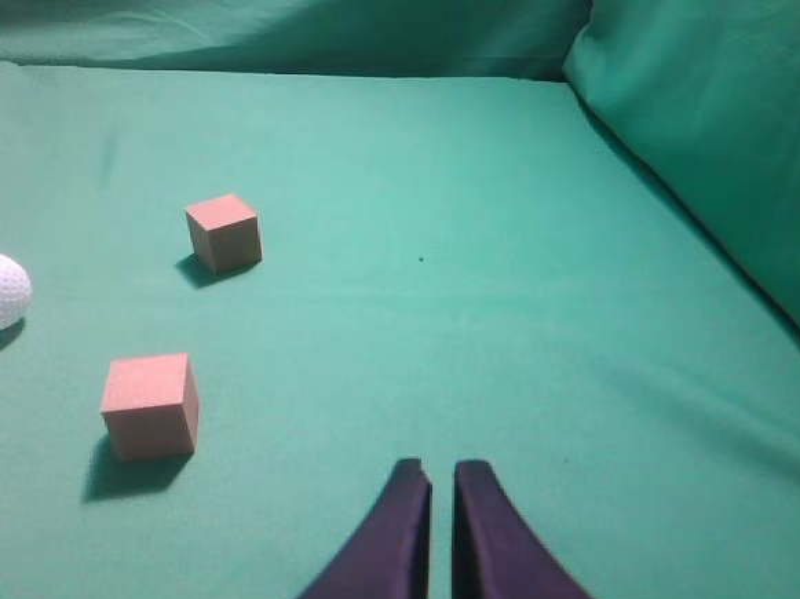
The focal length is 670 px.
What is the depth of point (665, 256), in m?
0.429
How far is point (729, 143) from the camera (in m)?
0.421
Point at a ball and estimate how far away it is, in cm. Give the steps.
Pixel: (17, 289)
Endpoints: (15, 262), (15, 322)
Size in the image = 322 - 262 = 60 px
Actual size ≈ 3.0 cm
Distance = focal length * actual size / size in the image = 670 * 3.0 / 60 = 33.5 cm
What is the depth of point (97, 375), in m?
0.319
